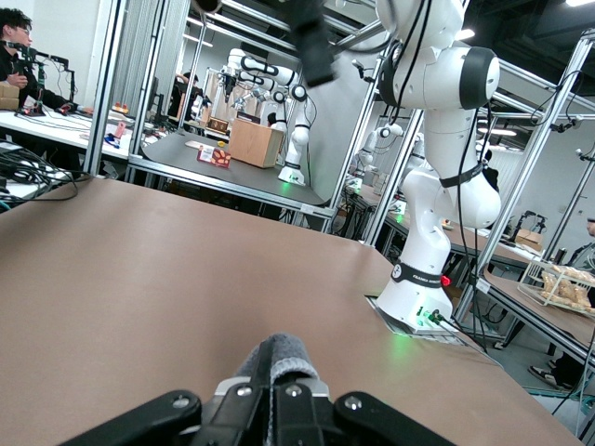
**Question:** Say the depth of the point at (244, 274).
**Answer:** Its depth is about 92.9 cm.

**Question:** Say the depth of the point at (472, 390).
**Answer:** Its depth is about 72.4 cm.

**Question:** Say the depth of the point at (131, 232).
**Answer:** Its depth is about 95.4 cm.

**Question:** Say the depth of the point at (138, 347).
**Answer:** Its depth is about 54.8 cm.

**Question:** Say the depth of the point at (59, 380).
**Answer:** Its depth is about 44.5 cm.

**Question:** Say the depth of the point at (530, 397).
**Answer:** Its depth is about 76.6 cm.

